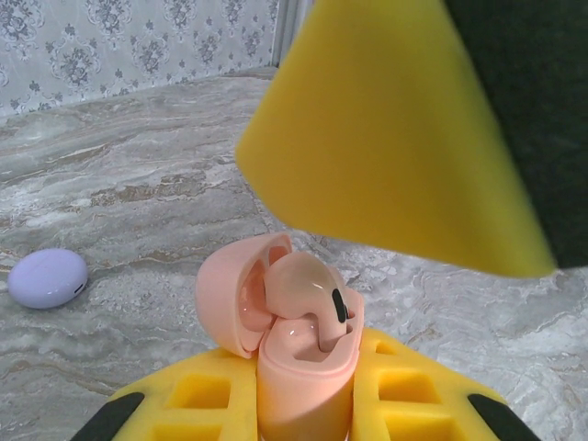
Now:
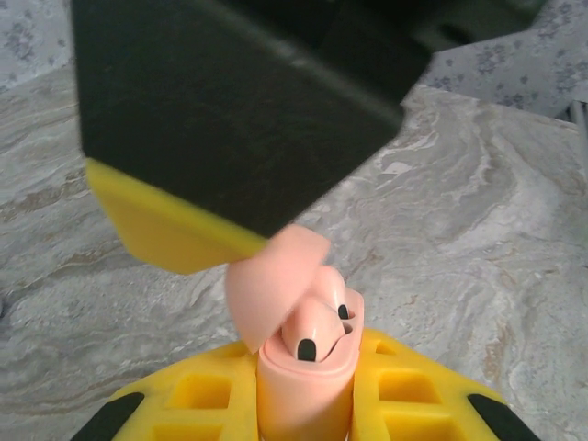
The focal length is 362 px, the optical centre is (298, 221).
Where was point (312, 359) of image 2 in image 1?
moved
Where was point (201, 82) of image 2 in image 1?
moved
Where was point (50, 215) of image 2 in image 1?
[141, 209]
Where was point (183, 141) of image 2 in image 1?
moved
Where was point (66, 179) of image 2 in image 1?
[161, 181]
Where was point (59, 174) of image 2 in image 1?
[156, 175]
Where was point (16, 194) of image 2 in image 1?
[118, 183]
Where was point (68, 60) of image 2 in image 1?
[181, 79]
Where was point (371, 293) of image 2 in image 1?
hidden
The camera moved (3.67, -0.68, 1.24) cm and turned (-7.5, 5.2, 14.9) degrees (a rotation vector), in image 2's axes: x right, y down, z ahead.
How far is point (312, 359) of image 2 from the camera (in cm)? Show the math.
Same point in image 1: it moved, so can't triangulate
Estimated depth: about 6.9 cm
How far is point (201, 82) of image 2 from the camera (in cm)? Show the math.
Same point in image 1: it moved, so can't triangulate
Estimated depth: about 5.2 cm
